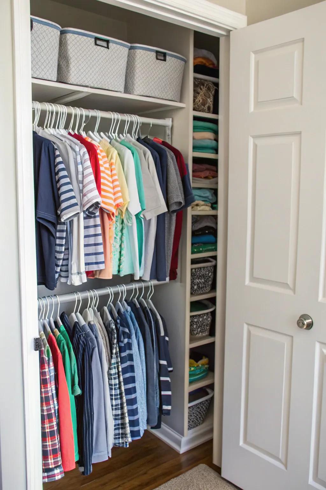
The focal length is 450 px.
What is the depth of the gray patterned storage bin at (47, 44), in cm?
181.7
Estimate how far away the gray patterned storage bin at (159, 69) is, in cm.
216.4
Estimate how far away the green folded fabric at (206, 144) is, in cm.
239.8
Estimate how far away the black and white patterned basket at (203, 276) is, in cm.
252.9
